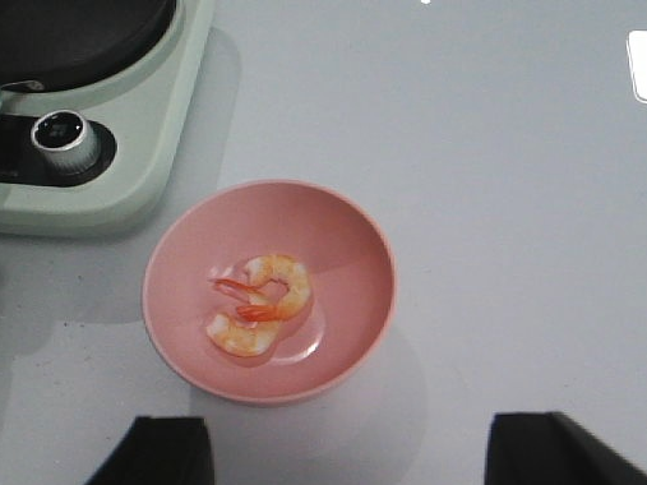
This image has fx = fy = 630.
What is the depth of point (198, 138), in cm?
45.5
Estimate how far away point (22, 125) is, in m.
0.38
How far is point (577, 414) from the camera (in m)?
0.35
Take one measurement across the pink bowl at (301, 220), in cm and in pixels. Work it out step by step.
Actual size: about 13.1 cm
Edges: (143, 292), (394, 292)
Apparent size = 394 - 143 = 251 px
